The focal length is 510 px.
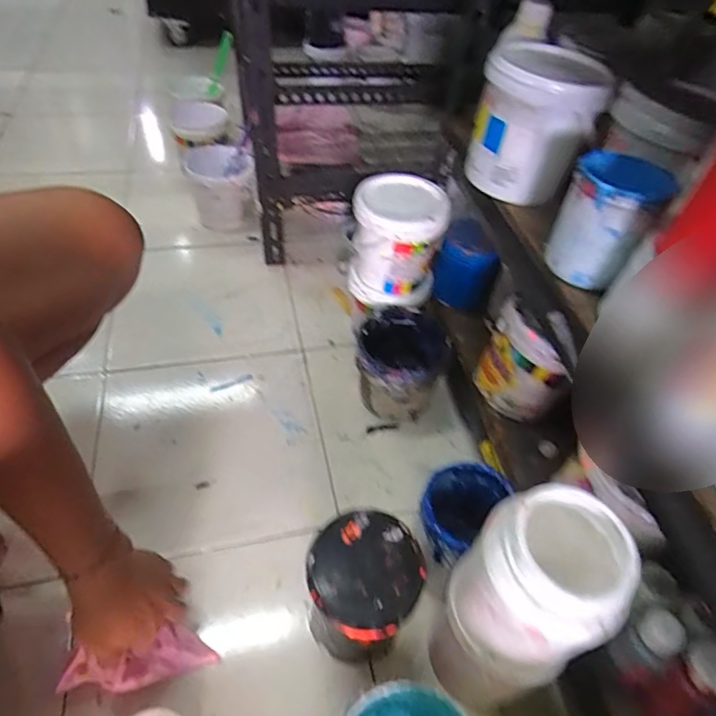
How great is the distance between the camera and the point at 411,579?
454 millimetres

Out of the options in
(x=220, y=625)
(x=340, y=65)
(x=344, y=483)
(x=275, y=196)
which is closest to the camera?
(x=220, y=625)

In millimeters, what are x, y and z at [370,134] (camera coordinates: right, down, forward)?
(32, -579, 1311)

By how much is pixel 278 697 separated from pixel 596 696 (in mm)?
300

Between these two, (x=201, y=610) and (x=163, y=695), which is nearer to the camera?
(x=163, y=695)

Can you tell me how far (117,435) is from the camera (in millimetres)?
680

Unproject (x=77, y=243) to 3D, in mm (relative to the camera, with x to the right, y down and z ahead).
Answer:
(-260, -106, 467)

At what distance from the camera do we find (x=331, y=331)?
842 millimetres

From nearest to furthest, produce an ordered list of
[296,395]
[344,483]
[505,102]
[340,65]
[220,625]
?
[505,102] < [220,625] < [344,483] < [296,395] < [340,65]

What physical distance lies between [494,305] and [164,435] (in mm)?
497

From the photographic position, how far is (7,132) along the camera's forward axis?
124.5 cm

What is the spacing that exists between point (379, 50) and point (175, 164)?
639 millimetres

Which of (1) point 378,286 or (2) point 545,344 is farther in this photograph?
(1) point 378,286

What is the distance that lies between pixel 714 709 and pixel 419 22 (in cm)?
135.6

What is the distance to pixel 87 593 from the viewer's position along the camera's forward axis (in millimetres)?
387

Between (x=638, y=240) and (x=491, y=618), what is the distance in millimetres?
304

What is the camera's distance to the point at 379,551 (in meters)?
0.471

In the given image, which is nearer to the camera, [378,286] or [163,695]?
[163,695]

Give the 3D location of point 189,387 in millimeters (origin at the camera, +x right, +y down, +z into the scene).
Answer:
(-252, 43, 753)

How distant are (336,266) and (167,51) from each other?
46.54 inches

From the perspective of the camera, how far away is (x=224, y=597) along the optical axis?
0.562 m

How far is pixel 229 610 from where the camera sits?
553mm

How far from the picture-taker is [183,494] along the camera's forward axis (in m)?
0.636
